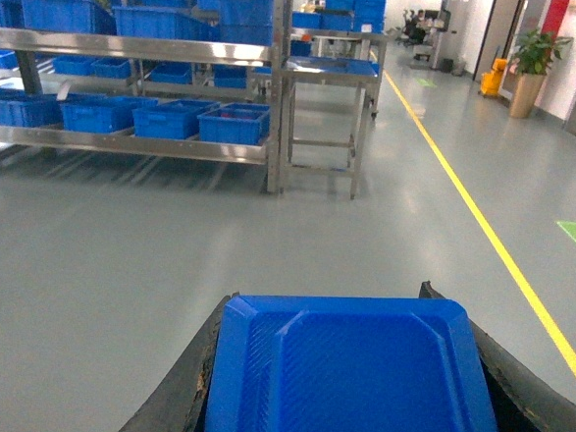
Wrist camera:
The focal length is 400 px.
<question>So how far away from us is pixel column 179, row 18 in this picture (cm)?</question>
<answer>212.3 cm</answer>
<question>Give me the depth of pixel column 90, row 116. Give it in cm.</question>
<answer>239.0 cm</answer>
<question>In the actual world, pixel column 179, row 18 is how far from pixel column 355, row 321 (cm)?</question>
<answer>239.2 cm</answer>
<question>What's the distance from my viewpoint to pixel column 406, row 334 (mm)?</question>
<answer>69 mm</answer>
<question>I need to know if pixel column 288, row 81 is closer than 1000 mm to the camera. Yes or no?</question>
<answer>no</answer>
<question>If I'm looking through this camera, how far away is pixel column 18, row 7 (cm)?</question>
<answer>211.7 cm</answer>
